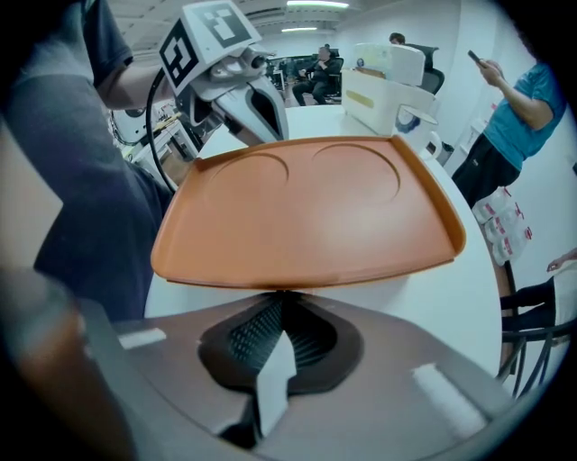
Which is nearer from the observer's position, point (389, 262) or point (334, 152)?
point (389, 262)

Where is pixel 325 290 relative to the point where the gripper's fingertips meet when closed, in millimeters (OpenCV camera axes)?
(46, 12, 25)

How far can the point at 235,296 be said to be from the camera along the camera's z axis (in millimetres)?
140

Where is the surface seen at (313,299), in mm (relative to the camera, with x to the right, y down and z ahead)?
(18, 52, 92)

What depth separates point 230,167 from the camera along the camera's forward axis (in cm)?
13.2

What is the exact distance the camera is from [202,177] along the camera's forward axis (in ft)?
0.44

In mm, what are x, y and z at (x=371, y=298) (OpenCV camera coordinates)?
(88, 74, 120)

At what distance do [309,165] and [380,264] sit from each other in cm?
9.7

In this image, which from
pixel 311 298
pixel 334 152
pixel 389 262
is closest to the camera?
pixel 389 262

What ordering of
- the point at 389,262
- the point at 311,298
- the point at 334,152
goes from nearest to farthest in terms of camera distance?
1. the point at 389,262
2. the point at 311,298
3. the point at 334,152

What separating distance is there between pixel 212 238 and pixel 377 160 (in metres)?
0.16

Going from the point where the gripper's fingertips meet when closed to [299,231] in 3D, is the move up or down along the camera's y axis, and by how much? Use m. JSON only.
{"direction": "up", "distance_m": 0.050}

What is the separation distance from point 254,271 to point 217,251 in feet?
0.11

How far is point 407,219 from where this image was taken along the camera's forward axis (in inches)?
3.15

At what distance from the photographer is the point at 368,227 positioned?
0.08 metres

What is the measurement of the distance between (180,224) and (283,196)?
10.0 cm

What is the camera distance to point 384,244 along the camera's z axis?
0.250 feet

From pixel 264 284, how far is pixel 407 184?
14.5 centimetres

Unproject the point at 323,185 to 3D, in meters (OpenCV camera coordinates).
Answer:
(0.028, -0.033, 0.104)

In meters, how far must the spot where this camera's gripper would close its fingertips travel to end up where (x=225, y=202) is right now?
0.09

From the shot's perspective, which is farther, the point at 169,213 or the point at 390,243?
the point at 169,213

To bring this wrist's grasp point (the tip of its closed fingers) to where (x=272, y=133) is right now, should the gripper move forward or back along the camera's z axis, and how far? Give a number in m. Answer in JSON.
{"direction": "forward", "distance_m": 0.032}

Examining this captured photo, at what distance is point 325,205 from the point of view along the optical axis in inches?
3.75

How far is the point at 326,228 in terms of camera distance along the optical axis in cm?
8.7

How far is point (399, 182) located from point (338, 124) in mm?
306

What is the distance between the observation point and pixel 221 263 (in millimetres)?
86

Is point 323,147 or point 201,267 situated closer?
point 201,267
